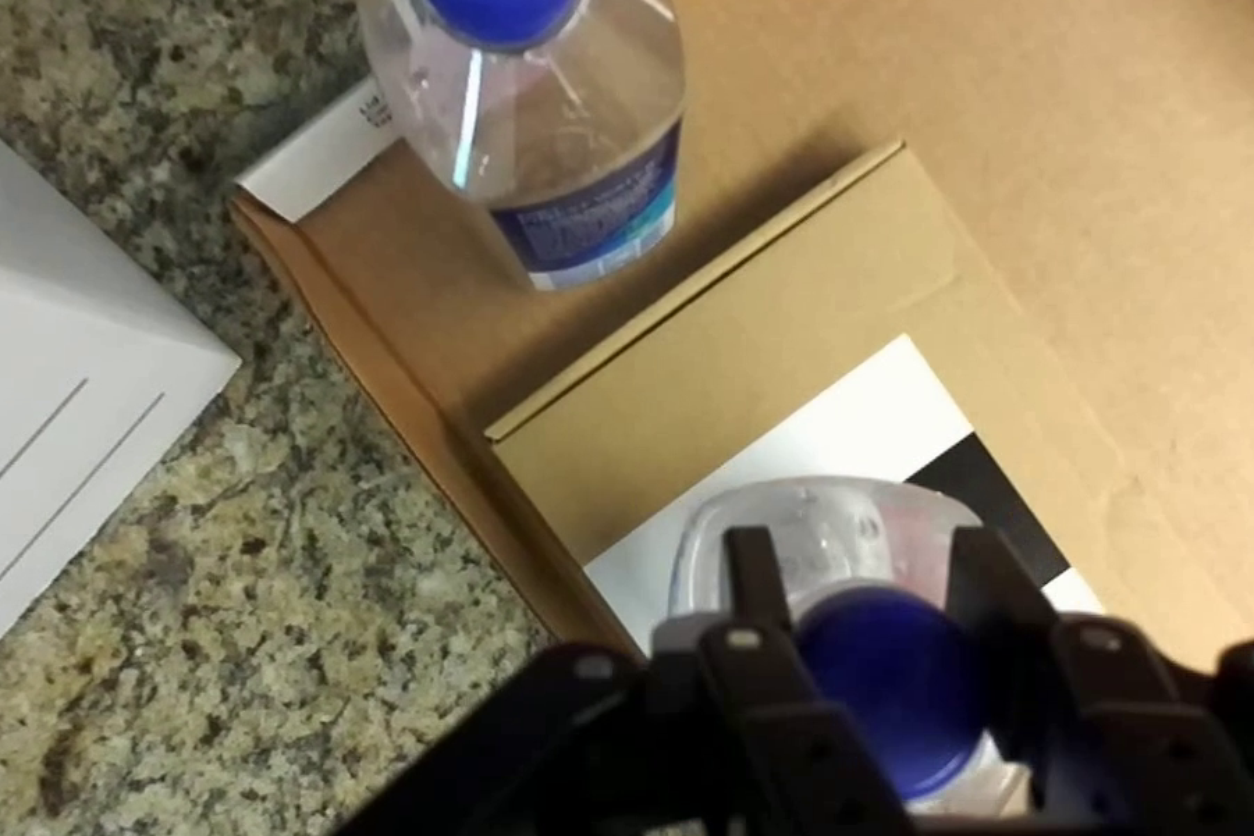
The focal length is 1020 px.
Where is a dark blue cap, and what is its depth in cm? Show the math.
Location: (895, 689)
Edges: (842, 592), (969, 758)
Span in the image = √((969 - 842)² + (758 - 592)²) = 209 px
Actual span ≈ 2.9 cm
Distance from the camera = focal length × actual span / span in the image = 1020 × 2.9 / 209 = 14.2 cm
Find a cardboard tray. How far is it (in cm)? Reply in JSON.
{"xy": [1236, 182], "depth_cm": 35.0}
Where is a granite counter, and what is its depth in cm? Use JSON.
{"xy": [208, 668], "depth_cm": 34.9}
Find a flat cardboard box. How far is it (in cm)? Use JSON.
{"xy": [749, 376], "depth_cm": 32.1}
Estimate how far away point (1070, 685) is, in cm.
11.6
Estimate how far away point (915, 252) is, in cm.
32.2
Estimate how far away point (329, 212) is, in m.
0.340
